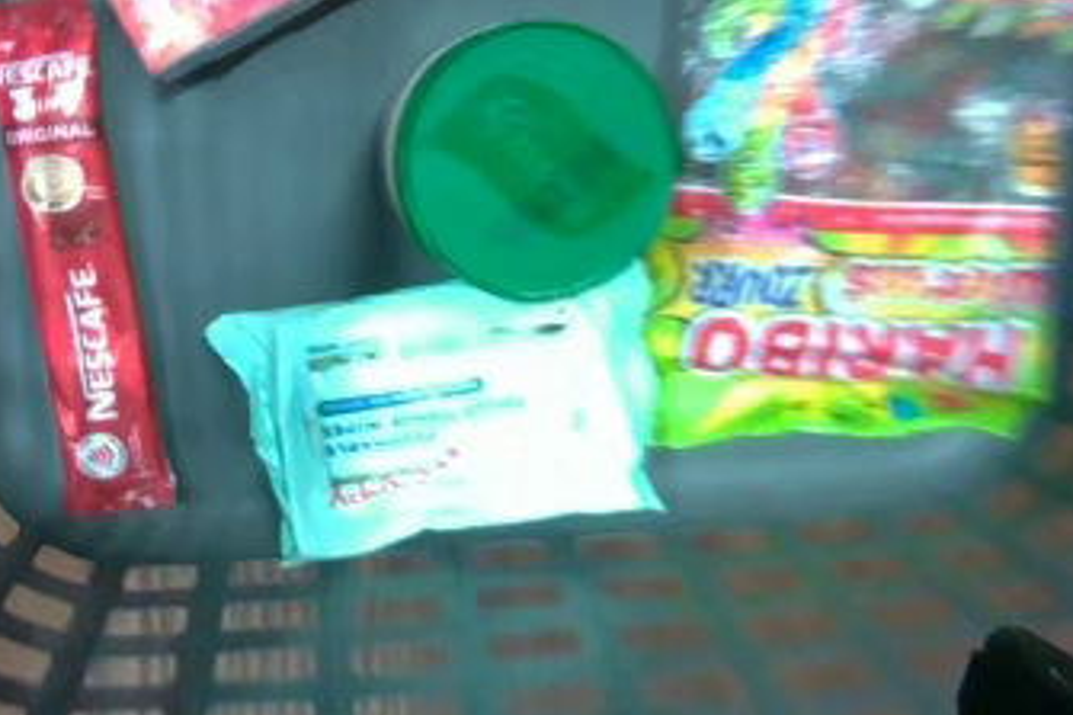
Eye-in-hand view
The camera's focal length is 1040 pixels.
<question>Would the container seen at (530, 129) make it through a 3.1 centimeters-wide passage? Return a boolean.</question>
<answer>false</answer>
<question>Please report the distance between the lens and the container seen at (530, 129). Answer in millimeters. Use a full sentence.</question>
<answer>The container seen at (530, 129) is at a depth of 239 millimeters.</answer>
